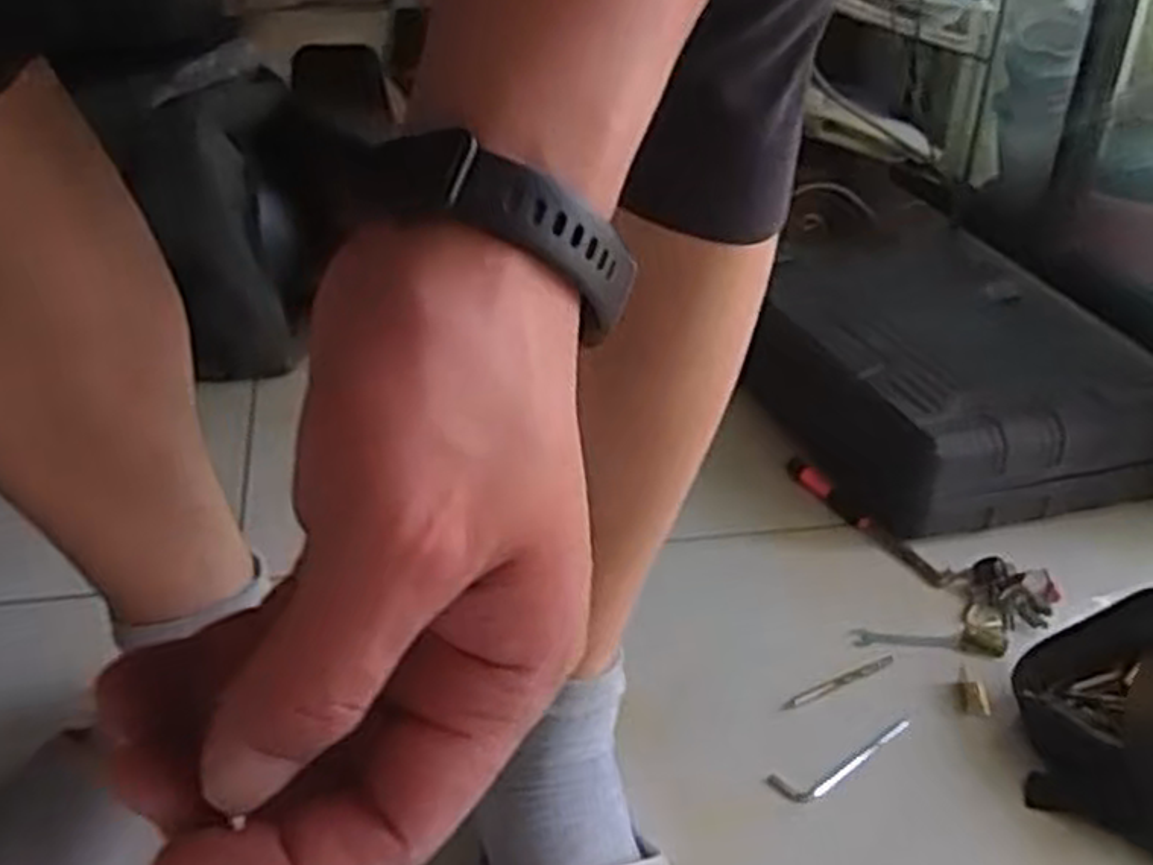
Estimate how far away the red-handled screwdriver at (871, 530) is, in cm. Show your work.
Opposite edges: (785, 464), (952, 587)
Actual span parallel to the image plane ≈ 17.0 cm
Span in the image = √((952 − 785)² + (587 − 464)²) = 207 px
Focal length ≈ 1100 px
Depth = focal length × actual span / span in the image = 1100 × 17.0 / 207 = 90.3 cm
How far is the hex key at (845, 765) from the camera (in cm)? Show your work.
Opposite edges: (767, 786), (910, 723)
Actual span parallel to the image plane ≈ 9.5 cm
Span in the image = √((910 − 767)² + (786 − 723)²) = 156 px
Depth = focal length × actual span / span in the image = 1100 × 9.5 / 156 = 67.0 cm
